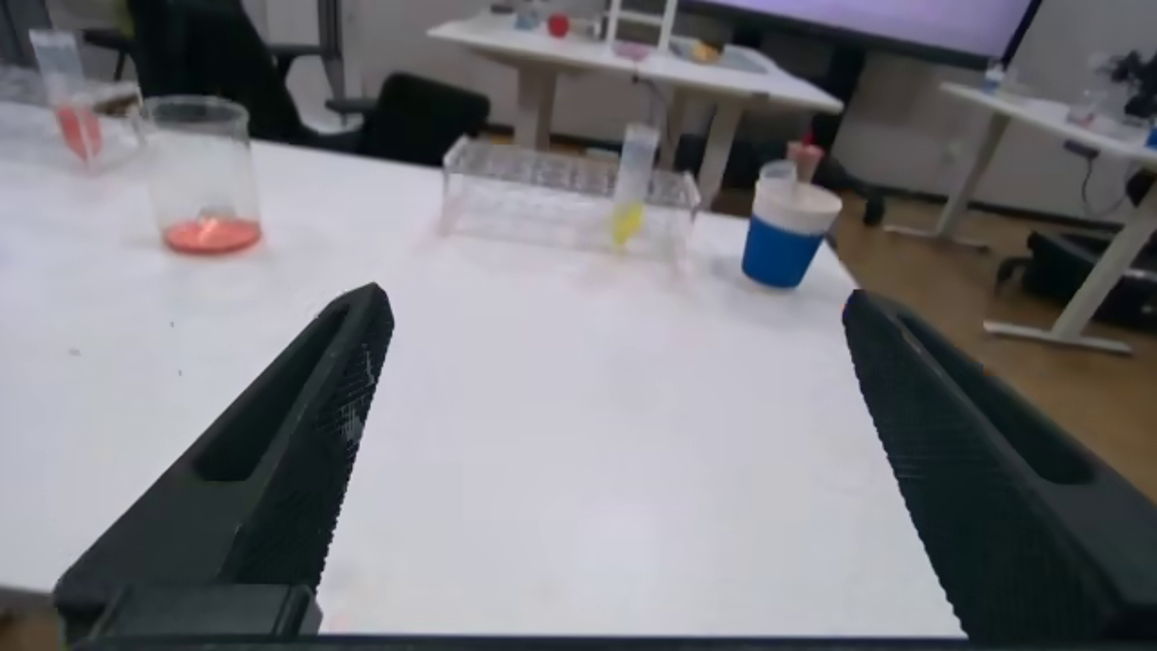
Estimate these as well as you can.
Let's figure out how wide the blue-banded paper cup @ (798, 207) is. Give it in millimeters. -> 65 mm
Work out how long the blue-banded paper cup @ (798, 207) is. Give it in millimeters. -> 98 mm
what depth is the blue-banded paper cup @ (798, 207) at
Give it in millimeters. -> 510 mm
